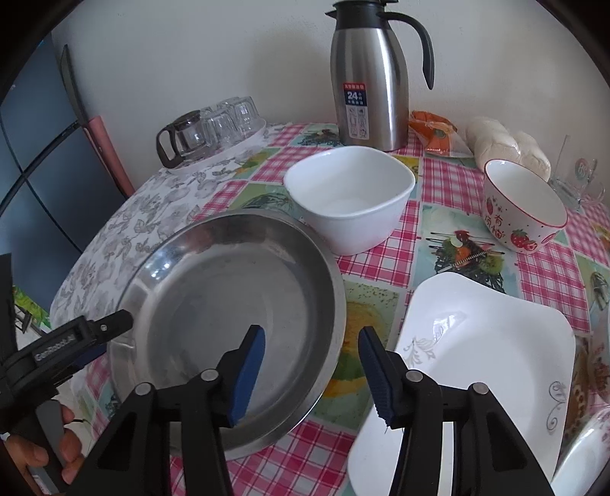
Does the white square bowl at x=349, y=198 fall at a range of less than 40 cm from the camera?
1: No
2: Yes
2
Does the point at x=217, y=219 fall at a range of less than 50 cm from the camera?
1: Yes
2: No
1
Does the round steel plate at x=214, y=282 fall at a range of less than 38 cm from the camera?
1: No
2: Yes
2
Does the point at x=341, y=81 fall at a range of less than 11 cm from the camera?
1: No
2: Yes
1
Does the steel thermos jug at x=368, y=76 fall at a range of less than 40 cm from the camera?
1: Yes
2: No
1
